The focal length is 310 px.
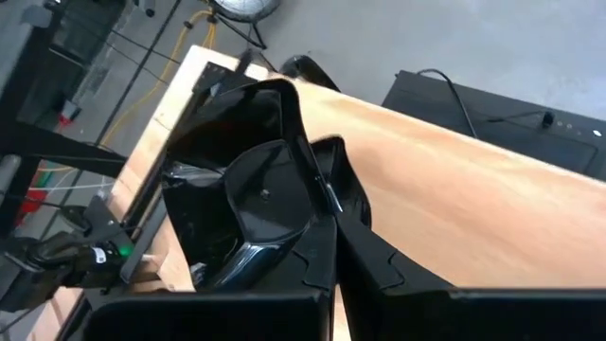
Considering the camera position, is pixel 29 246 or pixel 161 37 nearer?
pixel 29 246

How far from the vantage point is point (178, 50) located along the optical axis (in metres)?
2.26

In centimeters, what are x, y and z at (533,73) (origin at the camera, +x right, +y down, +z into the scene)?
(74.7, -32.3, 100.5)

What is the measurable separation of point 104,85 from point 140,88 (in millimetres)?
583

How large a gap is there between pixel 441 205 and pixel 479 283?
0.04 m

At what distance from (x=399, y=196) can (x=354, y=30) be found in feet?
4.72

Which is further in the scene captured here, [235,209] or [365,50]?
[365,50]

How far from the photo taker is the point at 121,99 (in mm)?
2442

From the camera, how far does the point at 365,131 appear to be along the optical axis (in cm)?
19.3

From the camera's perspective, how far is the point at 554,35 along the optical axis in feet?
3.31

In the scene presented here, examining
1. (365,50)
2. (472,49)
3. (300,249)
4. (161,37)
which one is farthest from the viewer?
(161,37)

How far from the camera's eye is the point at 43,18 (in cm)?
74.7

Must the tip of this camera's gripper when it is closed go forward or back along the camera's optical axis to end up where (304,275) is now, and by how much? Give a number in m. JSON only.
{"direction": "back", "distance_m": 0.047}

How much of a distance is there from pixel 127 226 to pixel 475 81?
1151mm

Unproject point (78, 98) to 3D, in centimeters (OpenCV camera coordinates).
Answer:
(-214.2, -67.9, 282.7)

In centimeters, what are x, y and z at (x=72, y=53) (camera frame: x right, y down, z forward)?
(-214.6, -107.0, 276.3)

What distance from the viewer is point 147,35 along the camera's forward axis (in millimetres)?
2587

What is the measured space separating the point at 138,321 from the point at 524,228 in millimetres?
162

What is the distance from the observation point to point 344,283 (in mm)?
87

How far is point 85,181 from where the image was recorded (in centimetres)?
220.5

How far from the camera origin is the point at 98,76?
2771 millimetres

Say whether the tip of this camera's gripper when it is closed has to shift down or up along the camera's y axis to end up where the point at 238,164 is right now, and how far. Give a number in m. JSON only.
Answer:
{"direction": "up", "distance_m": 0.022}

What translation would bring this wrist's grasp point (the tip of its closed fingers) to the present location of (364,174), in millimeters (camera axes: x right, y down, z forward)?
(24, -16, 78)

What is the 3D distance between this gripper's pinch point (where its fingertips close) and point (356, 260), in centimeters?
3.5

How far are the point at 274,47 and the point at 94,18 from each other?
7.347 ft

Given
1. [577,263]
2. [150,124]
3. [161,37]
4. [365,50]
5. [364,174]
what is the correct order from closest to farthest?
1. [577,263]
2. [364,174]
3. [150,124]
4. [365,50]
5. [161,37]

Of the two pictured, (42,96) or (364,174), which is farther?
(42,96)
